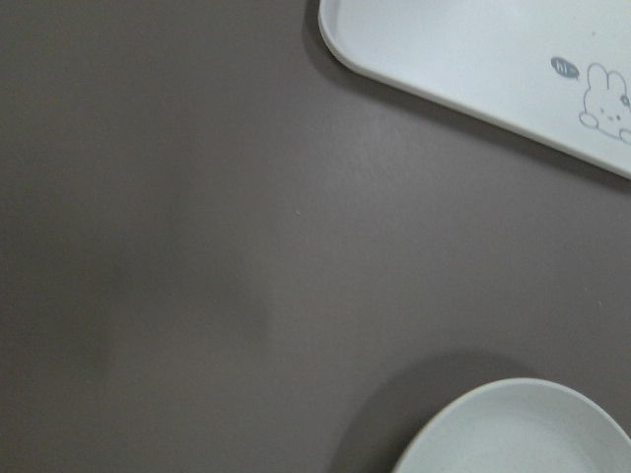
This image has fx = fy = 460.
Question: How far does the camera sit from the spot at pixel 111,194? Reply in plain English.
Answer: Roughly 236 mm.

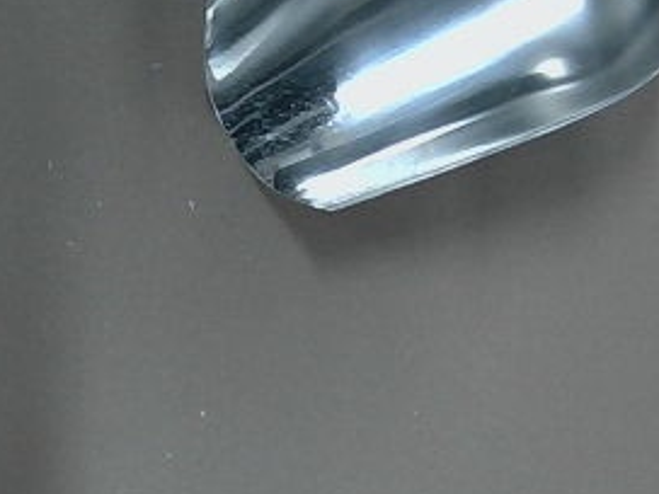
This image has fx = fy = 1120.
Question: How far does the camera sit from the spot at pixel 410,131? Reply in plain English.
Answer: Roughly 326 mm.

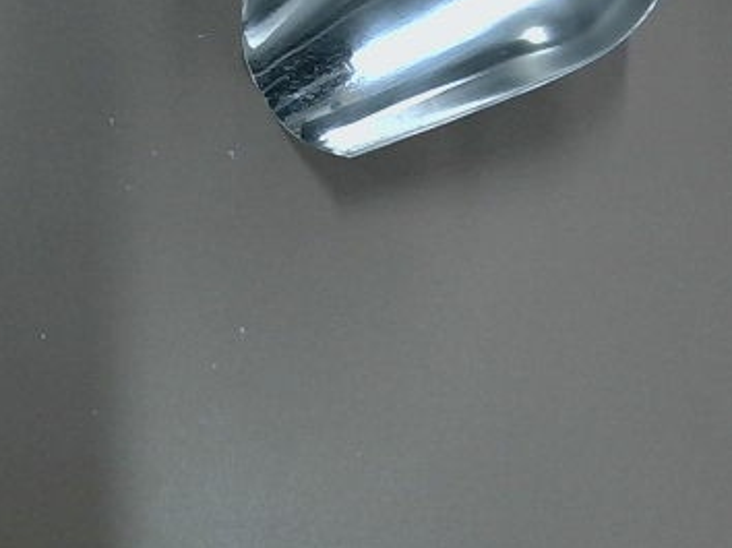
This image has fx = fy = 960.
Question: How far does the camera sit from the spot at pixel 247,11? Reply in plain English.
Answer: Roughly 324 mm.

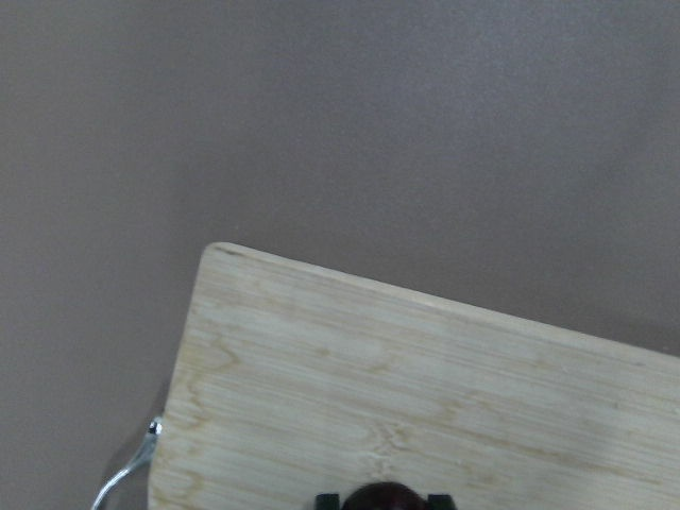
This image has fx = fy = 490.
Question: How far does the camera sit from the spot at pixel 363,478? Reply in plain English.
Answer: Roughly 157 mm.

